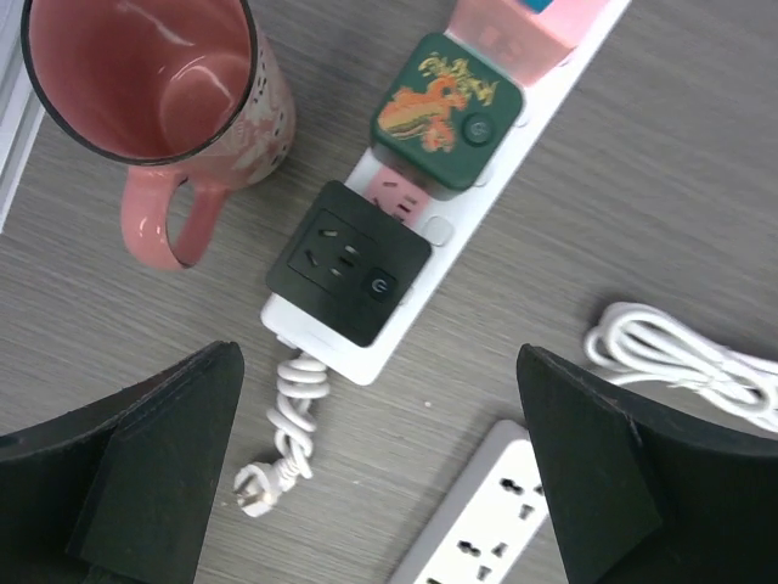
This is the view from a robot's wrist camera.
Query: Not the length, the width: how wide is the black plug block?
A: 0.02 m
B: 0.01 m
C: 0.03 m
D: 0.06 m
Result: D
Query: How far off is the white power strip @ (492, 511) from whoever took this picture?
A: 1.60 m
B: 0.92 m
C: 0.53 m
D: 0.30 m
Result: D
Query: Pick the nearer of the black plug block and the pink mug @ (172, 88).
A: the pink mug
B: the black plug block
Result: B
